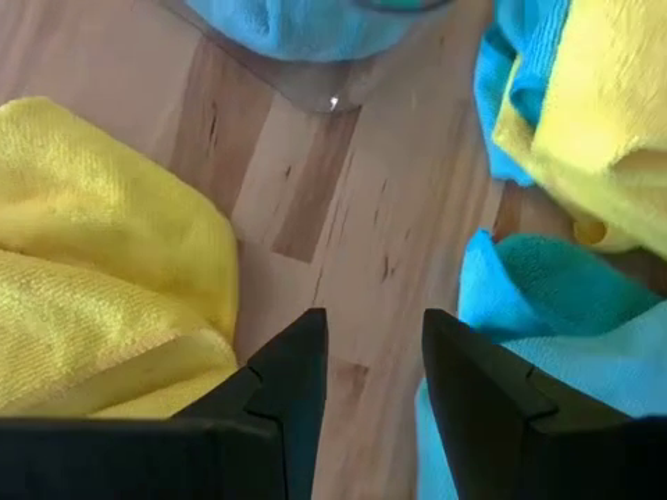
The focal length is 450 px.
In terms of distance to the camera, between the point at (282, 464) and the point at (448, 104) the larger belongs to the point at (448, 104).
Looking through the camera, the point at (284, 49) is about 0.20 metres away.
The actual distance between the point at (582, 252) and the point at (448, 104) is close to 0.10 metres.
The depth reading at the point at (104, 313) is 0.18 metres.
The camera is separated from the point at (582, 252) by 0.23 metres.
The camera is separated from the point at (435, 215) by 0.24 metres.
